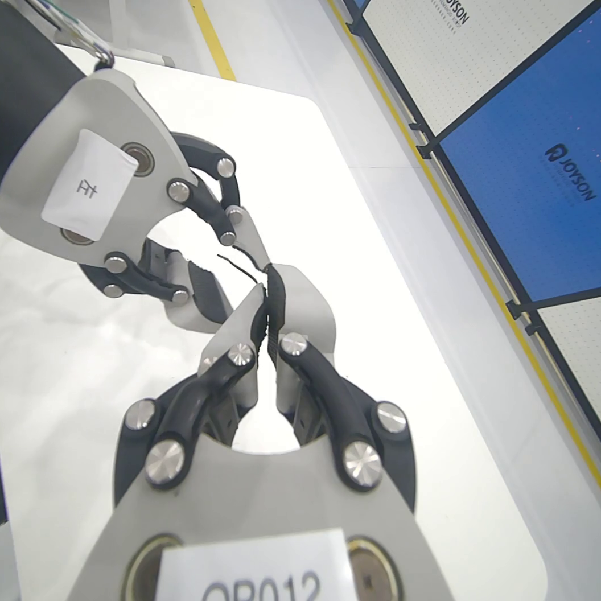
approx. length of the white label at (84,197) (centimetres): 3.7
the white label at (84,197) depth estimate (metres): 0.096
